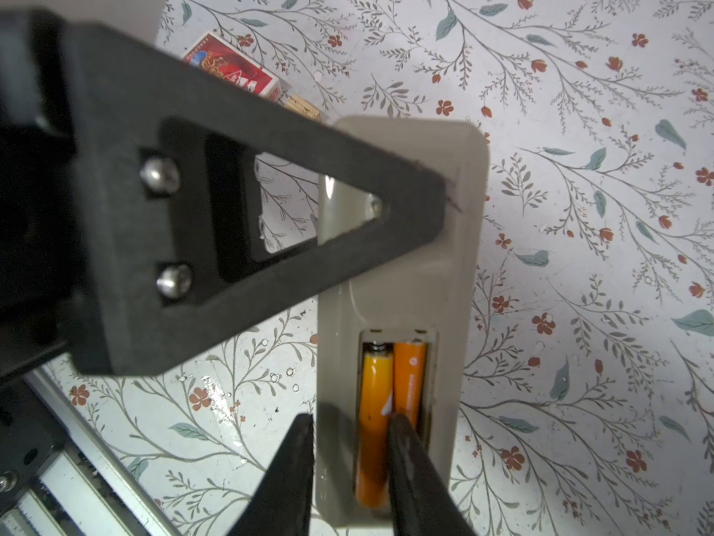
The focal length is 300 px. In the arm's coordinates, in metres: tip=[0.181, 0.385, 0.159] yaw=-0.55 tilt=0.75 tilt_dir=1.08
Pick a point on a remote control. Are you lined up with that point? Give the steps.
Remote control: at (404, 278)
Spot straight below the gripper: (347, 431)
Offset right in the image ~ 0.018 m
Offset up in the image ~ 0.040 m
Image right, in the arm's axes = (cos(yaw), sin(yaw)) = (cos(-0.55), sin(-0.55)) = (0.853, -0.523)
Image up, in the arm's axes = (-sin(yaw), cos(yaw)) = (0.523, 0.853)
Move = offset right * image right + offset up * image up = 0.018 * (0.853, -0.523) + 0.040 * (0.523, 0.853) = (0.036, 0.025) m
Target = tip + move = (0.181, 0.385) + (0.036, 0.025) = (0.217, 0.410) m
Length of the move = sqrt(0.036**2 + 0.025**2) = 0.044 m
Lined up (within 0.02 m)? 0.044 >= 0.02, so no
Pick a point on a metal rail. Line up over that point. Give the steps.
Metal rail: at (79, 463)
Spot straight below the gripper: (347, 431)
Offset right in the image ~ -0.205 m
Offset up in the image ~ -0.050 m
Image right, in the arm's axes = (cos(yaw), sin(yaw)) = (cos(-0.55), sin(-0.55)) = (0.853, -0.523)
Image up, in the arm's axes = (-sin(yaw), cos(yaw)) = (0.523, 0.853)
Move = offset right * image right + offset up * image up = -0.205 * (0.853, -0.523) + (-0.050) * (0.523, 0.853) = (-0.201, 0.065) m
Target = tip + move = (0.181, 0.385) + (-0.201, 0.065) = (-0.020, 0.450) m
Length of the move = sqrt((-0.201)**2 + 0.065**2) = 0.211 m
Lined up before moving (within 0.02 m)? 0.211 >= 0.02, so no
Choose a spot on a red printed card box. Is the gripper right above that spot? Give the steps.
Red printed card box: at (232, 65)
Spot straight below the gripper: (347, 431)
Offset right in the image ~ -0.109 m
Offset up in the image ~ 0.258 m
Image right, in the arm's axes = (cos(yaw), sin(yaw)) = (cos(-0.55), sin(-0.55)) = (0.853, -0.523)
Image up, in the arm's axes = (-sin(yaw), cos(yaw)) = (0.523, 0.853)
Move = offset right * image right + offset up * image up = -0.109 * (0.853, -0.523) + 0.258 * (0.523, 0.853) = (0.042, 0.277) m
Target = tip + move = (0.181, 0.385) + (0.042, 0.277) = (0.223, 0.662) m
Length of the move = sqrt(0.042**2 + 0.277**2) = 0.280 m
Lined up (within 0.02 m)? 0.280 >= 0.02, so no
